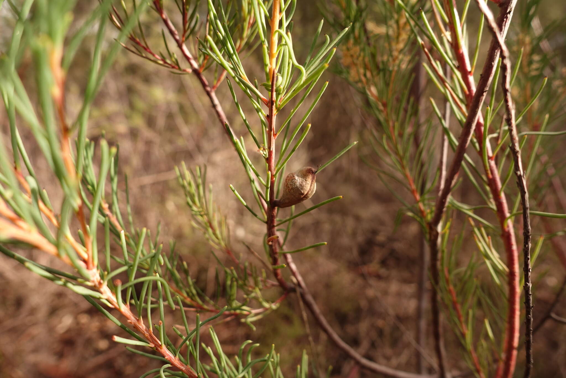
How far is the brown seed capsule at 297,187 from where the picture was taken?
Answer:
Approx. 146 millimetres
